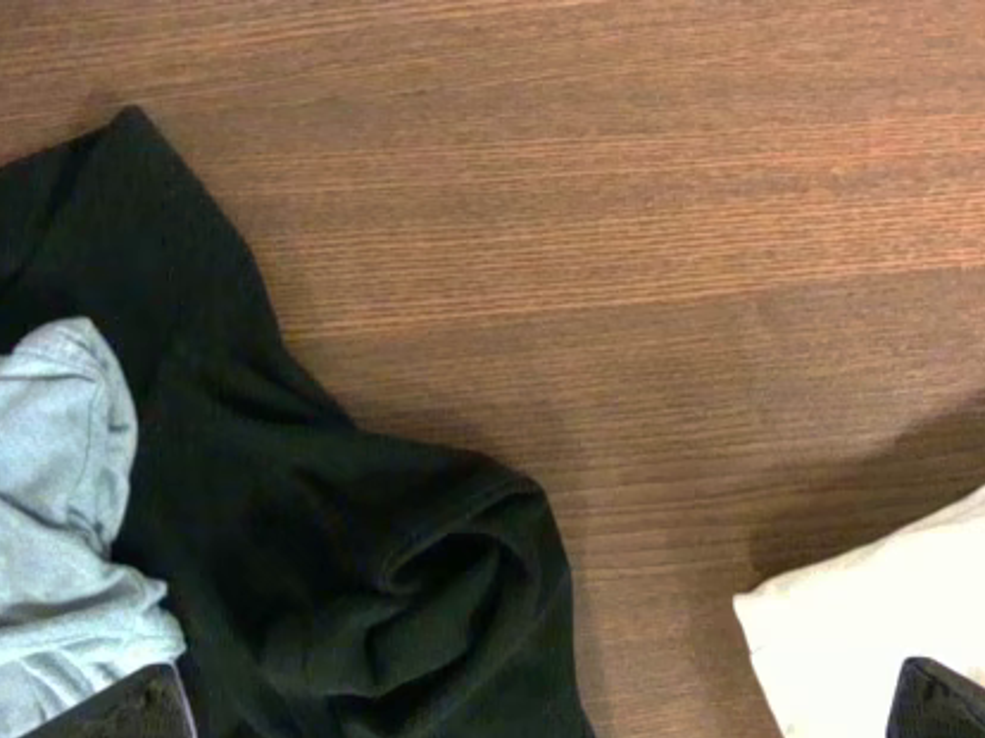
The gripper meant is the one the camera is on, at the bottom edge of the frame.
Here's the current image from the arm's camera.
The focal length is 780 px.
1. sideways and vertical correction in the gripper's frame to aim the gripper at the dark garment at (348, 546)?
6.8 cm to the left; 8.2 cm down.
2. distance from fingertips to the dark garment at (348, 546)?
~18.6 cm.
